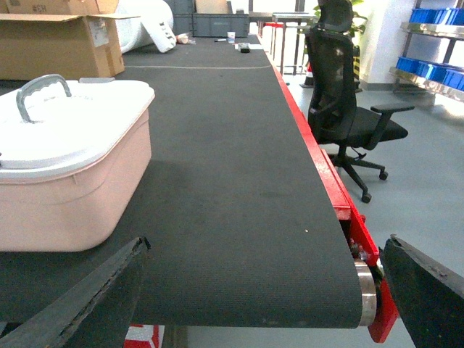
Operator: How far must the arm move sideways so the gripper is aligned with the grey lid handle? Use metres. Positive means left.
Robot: 0.285
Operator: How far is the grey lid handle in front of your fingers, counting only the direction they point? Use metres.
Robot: 0.335
